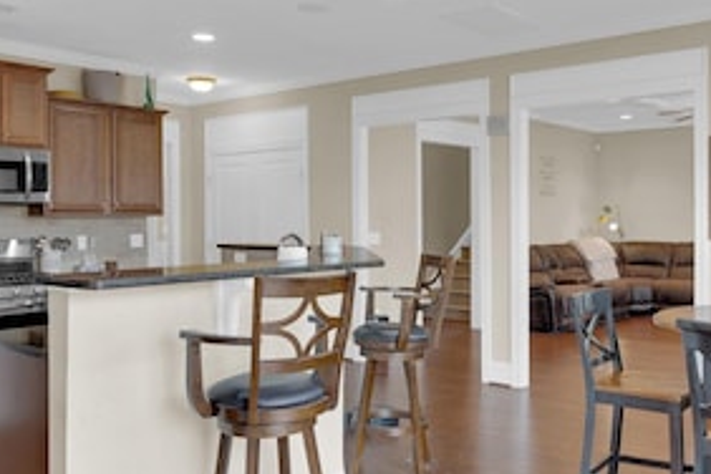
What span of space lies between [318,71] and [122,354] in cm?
460

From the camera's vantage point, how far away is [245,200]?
778 centimetres

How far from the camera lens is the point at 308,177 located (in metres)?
7.19

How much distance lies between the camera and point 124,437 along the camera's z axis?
102 inches

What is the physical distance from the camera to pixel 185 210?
8031mm

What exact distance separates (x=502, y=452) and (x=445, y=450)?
31 cm

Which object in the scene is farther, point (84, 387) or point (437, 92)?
point (437, 92)

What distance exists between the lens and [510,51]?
5.81m

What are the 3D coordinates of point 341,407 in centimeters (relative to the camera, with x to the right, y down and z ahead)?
(-5, 72, 333)

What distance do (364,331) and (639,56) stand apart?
2.84 m

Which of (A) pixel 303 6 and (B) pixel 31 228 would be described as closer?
(A) pixel 303 6

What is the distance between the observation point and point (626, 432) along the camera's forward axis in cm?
455

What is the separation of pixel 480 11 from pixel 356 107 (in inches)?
82.9

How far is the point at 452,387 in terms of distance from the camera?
5848 millimetres

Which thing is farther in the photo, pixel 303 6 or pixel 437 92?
pixel 437 92

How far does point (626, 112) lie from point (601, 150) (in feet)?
5.69

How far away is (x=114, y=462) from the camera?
2564 millimetres

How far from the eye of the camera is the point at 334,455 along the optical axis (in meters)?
3.37

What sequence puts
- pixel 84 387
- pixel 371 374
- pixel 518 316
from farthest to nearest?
pixel 518 316, pixel 371 374, pixel 84 387

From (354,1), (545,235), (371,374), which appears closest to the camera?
(371,374)

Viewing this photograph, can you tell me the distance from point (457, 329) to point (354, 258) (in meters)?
5.20

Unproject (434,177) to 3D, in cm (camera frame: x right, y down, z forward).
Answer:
(108, -79, 1033)

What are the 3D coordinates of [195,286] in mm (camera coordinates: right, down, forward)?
(-561, 174, 2806)
